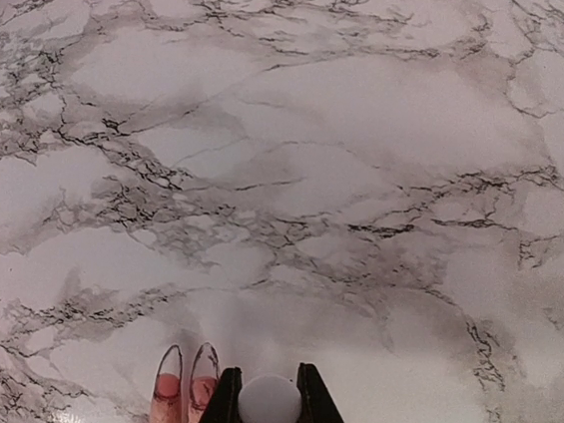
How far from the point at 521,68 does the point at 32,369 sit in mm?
344

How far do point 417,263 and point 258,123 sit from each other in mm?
102

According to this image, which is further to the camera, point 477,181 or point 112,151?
point 112,151

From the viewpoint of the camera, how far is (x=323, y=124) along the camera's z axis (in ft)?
0.542

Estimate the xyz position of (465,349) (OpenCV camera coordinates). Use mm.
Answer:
(86, 64, 137)

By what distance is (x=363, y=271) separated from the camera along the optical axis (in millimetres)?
149

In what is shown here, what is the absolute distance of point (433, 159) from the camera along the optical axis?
6.16 inches

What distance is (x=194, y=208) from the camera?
0.163 metres

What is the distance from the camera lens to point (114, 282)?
15.8cm

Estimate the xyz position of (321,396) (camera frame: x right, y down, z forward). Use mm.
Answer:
(10, 43, 72)

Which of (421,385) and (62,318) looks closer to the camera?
(421,385)

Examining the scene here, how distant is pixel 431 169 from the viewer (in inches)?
6.13

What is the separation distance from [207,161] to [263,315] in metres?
0.079

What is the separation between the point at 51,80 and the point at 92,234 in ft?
0.411

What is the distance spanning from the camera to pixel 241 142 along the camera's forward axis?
16.7 cm

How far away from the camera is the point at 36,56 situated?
0.663 ft

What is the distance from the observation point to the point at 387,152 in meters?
0.159

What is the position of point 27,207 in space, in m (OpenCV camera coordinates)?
(-0.157, -0.002, 0.173)

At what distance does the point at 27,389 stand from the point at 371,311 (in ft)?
0.665

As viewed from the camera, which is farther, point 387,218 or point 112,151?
point 112,151

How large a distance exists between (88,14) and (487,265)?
308 mm
